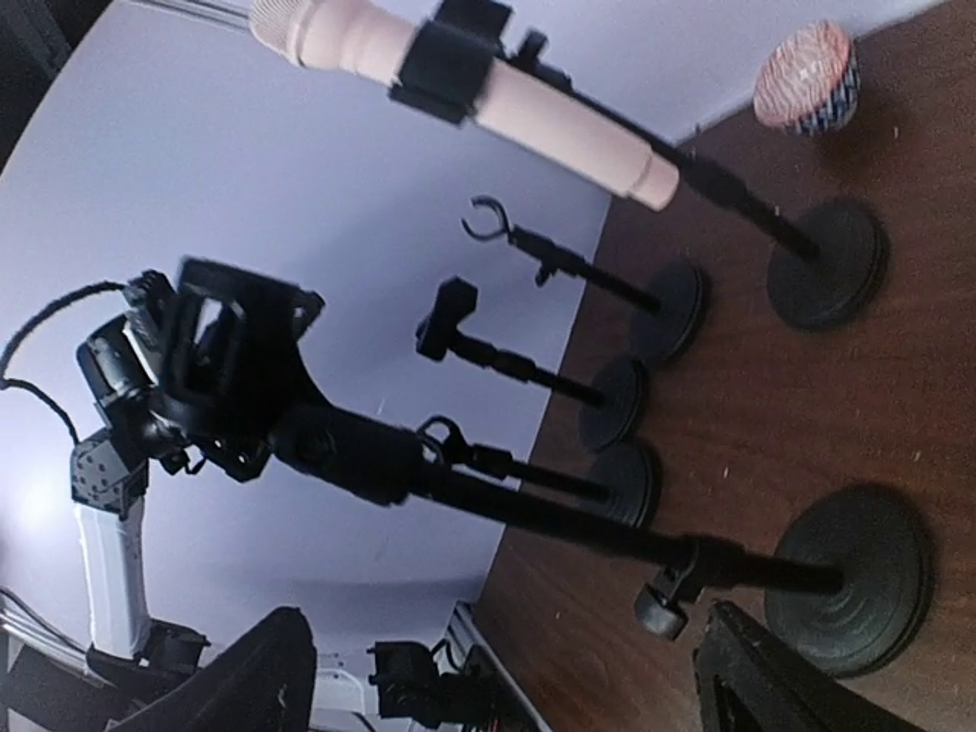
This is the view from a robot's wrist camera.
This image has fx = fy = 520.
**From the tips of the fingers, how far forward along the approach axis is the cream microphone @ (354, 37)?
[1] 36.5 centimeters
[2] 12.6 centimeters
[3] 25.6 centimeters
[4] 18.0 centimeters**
4

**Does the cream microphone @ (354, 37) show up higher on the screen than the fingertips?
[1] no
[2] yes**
2

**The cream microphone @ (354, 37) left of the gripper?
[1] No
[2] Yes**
2

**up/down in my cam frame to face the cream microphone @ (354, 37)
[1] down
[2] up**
2

